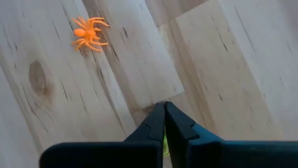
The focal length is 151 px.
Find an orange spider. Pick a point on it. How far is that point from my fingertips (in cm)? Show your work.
Where the fingertips would meet: pixel (167, 109), depth ~ 10.9 cm
Orange spider: pixel (88, 33), depth ~ 9.2 cm
Forward = object depth - fingertip depth = 9.2 - 10.9 = -1.7 cm
Right of the fingertips ~ -5.0 cm
Down from the fingertips ~ -5.0 cm
Total distance = sqrt(forward**2 + right**2 + down**2) = sqrt((-1.7)**2 + (-5.0)**2 + (-5.0)**2) = 7.3 cm
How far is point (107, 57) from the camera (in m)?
0.093
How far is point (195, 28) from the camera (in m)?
0.083
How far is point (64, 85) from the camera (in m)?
0.100
